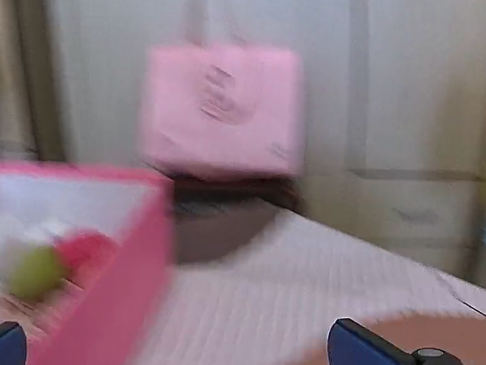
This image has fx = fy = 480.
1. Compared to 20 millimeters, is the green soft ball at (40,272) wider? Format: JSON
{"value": true}
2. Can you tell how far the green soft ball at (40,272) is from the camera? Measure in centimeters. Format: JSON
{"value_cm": 36.1}
